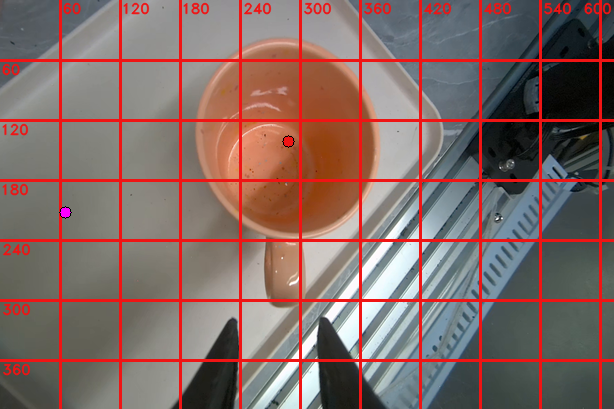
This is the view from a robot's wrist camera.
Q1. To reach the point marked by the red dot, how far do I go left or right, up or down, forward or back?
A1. Right by 1 cm, up by 4 cm, forward by 13 cm.

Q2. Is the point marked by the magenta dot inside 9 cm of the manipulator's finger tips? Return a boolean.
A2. False

